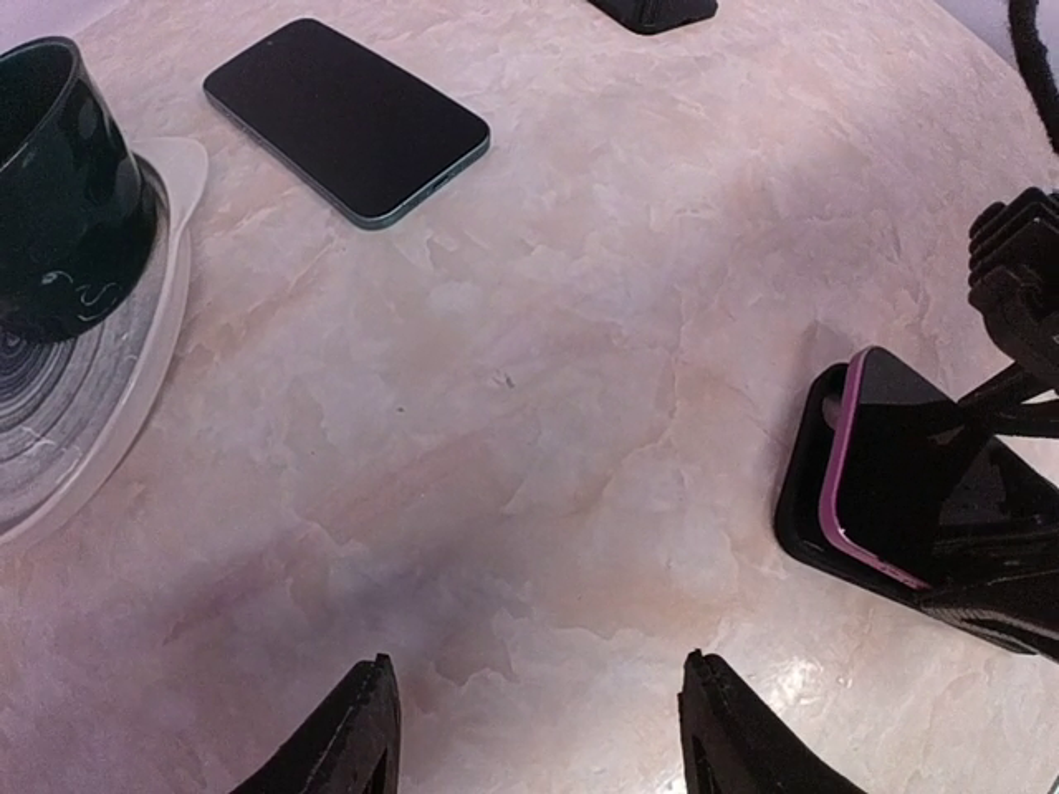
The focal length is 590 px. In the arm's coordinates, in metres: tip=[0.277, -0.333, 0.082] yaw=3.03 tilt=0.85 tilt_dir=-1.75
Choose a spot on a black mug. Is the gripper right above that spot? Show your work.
Black mug: pixel (78, 205)
Going straight down, the gripper lands at: (519, 662)
Error right in the image: about -0.144 m
Error up in the image: about 0.125 m
Image right, in the arm's axes = (cos(yaw), sin(yaw)) = (cos(3.03), sin(3.03)) = (-0.994, 0.111)
Image up, in the arm's axes = (-sin(yaw), cos(yaw)) = (-0.111, -0.994)
Move = error right * image right + error up * image up = -0.144 * (-0.994, 0.111) + 0.125 * (-0.111, -0.994) = (0.129, -0.140) m
New position = tip + move = (0.277, -0.333) + (0.129, -0.140) = (0.406, -0.473) m
Distance to move = sqrt(0.129^2 + (-0.140)^2) = 0.190 m
Lined up (within 0.02 m)? 0.190 >= 0.02, so no
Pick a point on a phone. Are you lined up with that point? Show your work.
Phone: pixel (376, 139)
Going straight down, the gripper lands at: (519, 662)
Error right in the image: about -0.058 m
Error up in the image: about 0.196 m
Image right, in the arm's axes = (cos(yaw), sin(yaw)) = (cos(3.03), sin(3.03)) = (-0.994, 0.111)
Image up, in the arm's axes = (-sin(yaw), cos(yaw)) = (-0.111, -0.994)
Move = error right * image right + error up * image up = -0.058 * (-0.994, 0.111) + 0.196 * (-0.111, -0.994) = (0.036, -0.201) m
New position = tip + move = (0.277, -0.333) + (0.036, -0.201) = (0.313, -0.534) m
Distance to move = sqrt(0.036^2 + (-0.201)^2) = 0.204 m
Lined up (within 0.02 m)? 0.204 >= 0.02, so no
